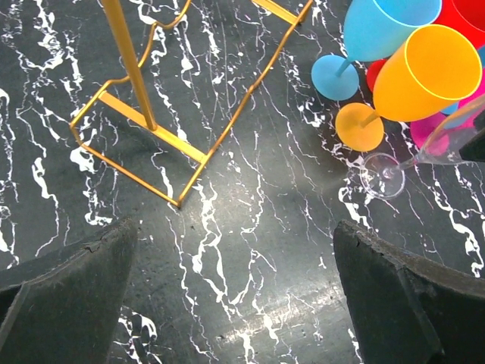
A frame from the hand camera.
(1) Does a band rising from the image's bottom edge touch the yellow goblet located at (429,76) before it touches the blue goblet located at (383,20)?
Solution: yes
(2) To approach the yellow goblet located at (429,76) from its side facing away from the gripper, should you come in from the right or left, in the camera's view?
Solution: right
